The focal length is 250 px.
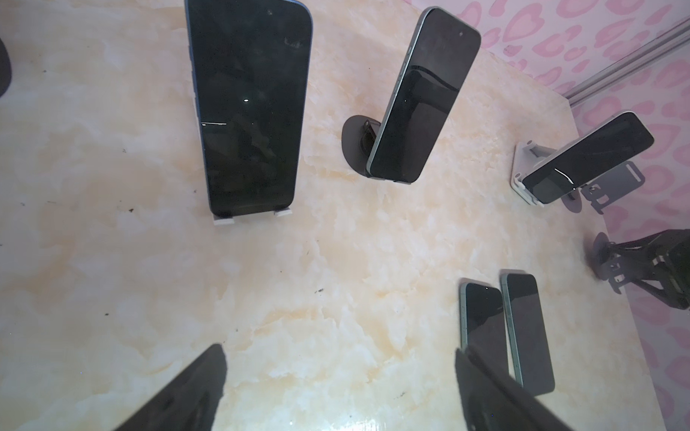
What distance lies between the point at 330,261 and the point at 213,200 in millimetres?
123

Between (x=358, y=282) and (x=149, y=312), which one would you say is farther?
(x=358, y=282)

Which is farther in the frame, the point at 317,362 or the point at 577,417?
the point at 577,417

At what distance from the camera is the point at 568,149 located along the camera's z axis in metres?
0.38

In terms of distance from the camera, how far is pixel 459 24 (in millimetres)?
221

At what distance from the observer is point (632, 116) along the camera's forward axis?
0.34 m

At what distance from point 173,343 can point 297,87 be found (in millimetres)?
199

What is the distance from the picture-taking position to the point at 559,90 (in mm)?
688

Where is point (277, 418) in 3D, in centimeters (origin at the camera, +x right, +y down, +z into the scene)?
(-5.5, 15.5, 20.6)

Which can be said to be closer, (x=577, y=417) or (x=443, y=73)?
(x=443, y=73)

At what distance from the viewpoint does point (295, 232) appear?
0.25 m

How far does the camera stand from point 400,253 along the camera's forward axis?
303mm

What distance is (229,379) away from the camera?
198 mm

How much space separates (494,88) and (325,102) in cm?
39.8

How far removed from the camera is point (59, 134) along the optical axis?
0.19m

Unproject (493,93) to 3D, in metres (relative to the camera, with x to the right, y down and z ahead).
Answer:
(0.295, -0.227, 0.505)

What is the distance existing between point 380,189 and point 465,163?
0.18 m
